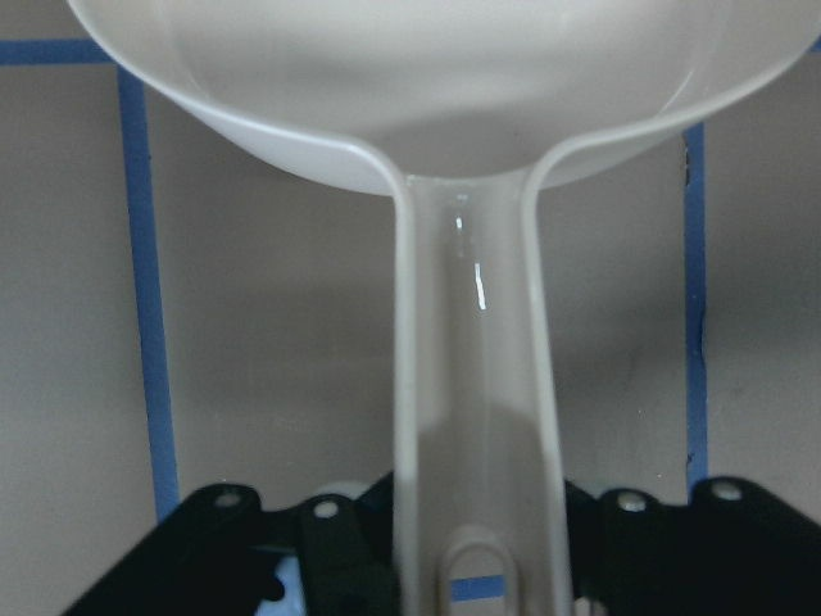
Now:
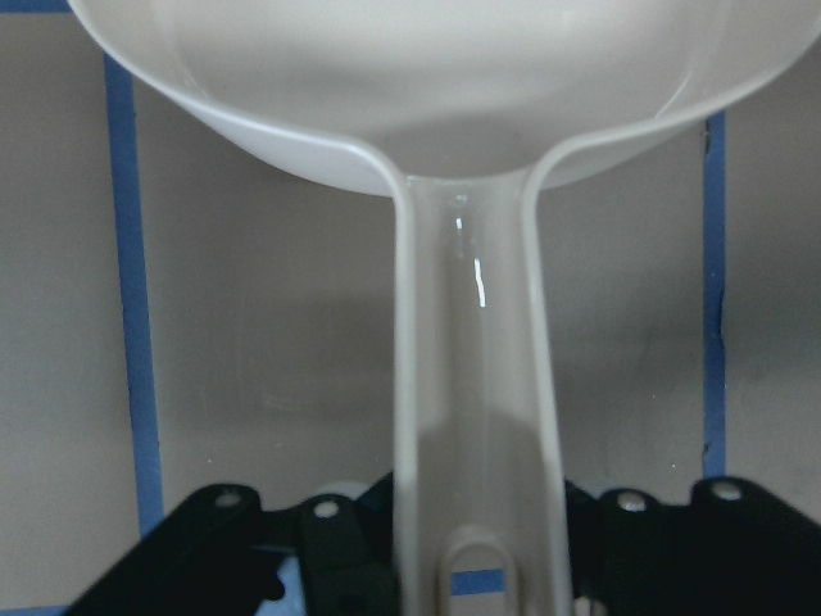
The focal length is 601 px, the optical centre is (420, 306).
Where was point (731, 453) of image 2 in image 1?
[713, 463]
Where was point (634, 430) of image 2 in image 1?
[622, 443]
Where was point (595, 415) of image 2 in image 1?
[586, 430]
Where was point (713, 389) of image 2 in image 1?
[695, 404]
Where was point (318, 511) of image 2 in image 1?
on the gripper
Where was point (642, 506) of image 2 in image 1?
on the gripper
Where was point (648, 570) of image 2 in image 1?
on the gripper
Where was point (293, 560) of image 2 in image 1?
on the gripper
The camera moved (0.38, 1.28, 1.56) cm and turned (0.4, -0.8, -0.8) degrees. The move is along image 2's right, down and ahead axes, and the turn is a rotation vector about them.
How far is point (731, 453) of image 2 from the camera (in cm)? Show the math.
Match in image 1: (713, 463)
Lens distortion: small
With the camera's turn undone = (713, 463) rotated by (-0.4, 0.8, 0.8) degrees = (722, 473)
Shift in y = 473 - 453 = 20 px
Pixels from centre = 473 - 306 = 167 px
Depth = (focal length * move down - pixels from centre * move ahead) / shift = (601 * 1.28 - 167 * 1.56) / 20 = (769.28 - 260.52) / 20 = 508.76 / 20 = 25.4 cm
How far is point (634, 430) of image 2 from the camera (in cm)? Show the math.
Match in image 1: (622, 443)
Lens distortion: small
With the camera's turn undone = (622, 443) rotated by (-0.4, 0.8, 0.8) degrees = (630, 451)
Shift in y = 451 - 430 = 21 px
Pixels from centre = 451 - 306 = 145 px
Depth = (focal length * move down - pixels from centre * move ahead) / shift = (601 * 1.28 - 145 * 1.56) / 21 = (769.28 - 226.2) / 21 = 543.08 / 21 = 25.9 cm
